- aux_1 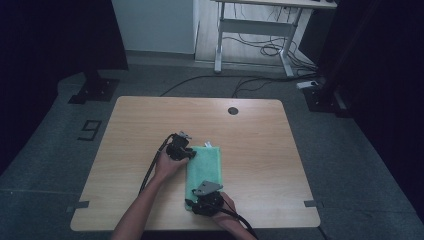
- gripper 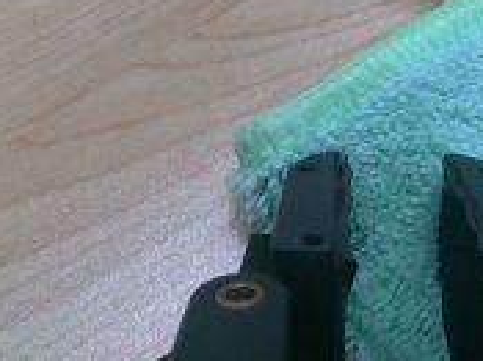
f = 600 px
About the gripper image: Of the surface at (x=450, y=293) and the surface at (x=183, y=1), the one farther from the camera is the surface at (x=183, y=1).
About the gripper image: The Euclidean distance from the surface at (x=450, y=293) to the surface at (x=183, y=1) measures 85 mm.
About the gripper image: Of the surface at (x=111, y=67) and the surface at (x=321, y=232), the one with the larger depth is the surface at (x=111, y=67).
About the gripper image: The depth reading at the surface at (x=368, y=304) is 93 mm.
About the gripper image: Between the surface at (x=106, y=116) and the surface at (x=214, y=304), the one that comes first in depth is the surface at (x=214, y=304).
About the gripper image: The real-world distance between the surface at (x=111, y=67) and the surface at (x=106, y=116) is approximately 11 mm.
